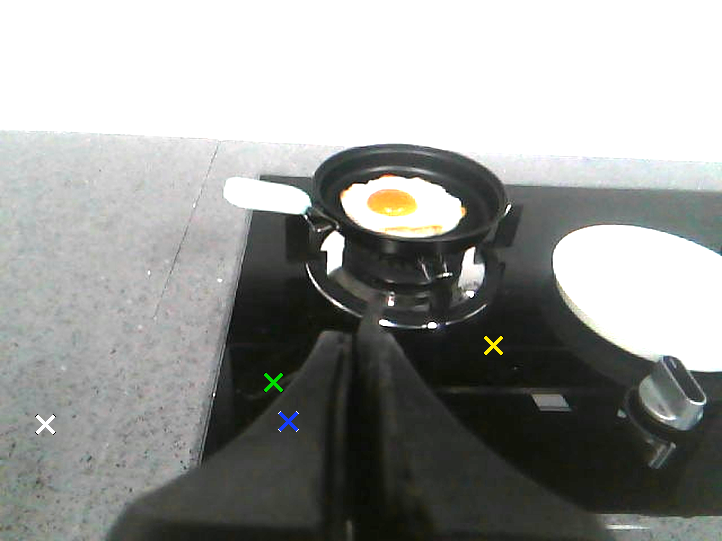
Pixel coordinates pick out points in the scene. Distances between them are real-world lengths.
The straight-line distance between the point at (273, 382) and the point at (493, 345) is 0.174 metres.
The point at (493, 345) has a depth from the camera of 0.439 metres.
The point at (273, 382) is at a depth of 0.394 metres.
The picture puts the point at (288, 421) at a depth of 0.081 metres.
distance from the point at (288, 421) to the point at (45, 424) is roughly 0.349 metres
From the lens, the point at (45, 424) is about 0.358 metres away.
